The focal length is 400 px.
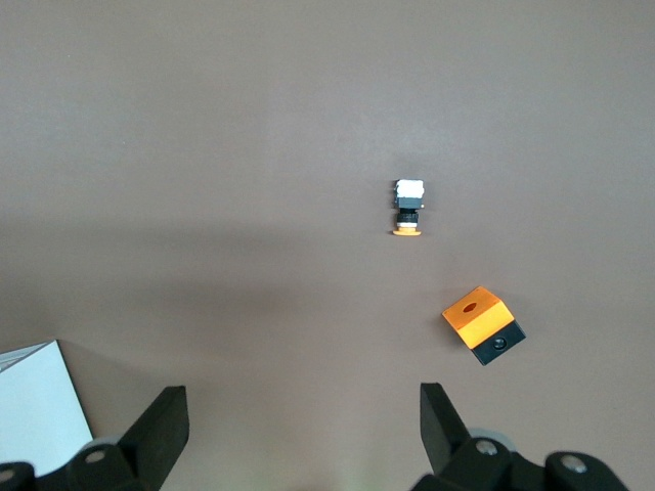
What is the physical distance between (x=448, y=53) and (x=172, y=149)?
15.68 inches

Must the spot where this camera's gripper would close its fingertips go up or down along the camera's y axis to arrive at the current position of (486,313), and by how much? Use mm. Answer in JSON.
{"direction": "down", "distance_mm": 27}

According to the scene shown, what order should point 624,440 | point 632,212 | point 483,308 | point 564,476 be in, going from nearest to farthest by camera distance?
point 564,476 → point 483,308 → point 632,212 → point 624,440

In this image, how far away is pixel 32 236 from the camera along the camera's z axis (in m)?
0.57

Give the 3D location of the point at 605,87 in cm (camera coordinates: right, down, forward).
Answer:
(37.6, -21.8, 53.5)

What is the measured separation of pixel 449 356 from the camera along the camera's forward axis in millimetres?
603

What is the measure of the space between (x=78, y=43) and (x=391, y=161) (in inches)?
17.67

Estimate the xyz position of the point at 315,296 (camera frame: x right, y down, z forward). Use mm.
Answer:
(-21, 72, 586)

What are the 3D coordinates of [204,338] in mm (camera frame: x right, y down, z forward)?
(-190, 137, 597)

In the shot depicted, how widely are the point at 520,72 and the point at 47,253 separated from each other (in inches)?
28.14

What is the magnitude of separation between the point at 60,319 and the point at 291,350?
34.9 centimetres

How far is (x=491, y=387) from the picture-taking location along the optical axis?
0.61 m

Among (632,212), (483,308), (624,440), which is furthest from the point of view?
(624,440)

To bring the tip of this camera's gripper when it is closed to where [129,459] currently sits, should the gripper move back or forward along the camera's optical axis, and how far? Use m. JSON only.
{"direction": "back", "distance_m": 0.053}

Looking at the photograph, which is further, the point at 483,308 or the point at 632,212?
the point at 632,212

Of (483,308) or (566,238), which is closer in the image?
(483,308)

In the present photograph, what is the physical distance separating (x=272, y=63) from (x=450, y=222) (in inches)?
12.96

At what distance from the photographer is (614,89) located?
53.5 cm

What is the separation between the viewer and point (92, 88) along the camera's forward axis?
534 mm

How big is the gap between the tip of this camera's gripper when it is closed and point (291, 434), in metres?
0.52

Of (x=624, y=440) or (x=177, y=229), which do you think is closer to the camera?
(x=177, y=229)

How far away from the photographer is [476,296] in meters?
0.57

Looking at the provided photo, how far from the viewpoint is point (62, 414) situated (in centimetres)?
57.1

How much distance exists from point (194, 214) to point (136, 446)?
0.48 meters

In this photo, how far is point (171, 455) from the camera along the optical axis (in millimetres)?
132

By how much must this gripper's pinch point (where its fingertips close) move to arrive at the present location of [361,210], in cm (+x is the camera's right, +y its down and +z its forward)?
(5.6, -11.2, 40.1)

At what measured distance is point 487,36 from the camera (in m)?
0.52
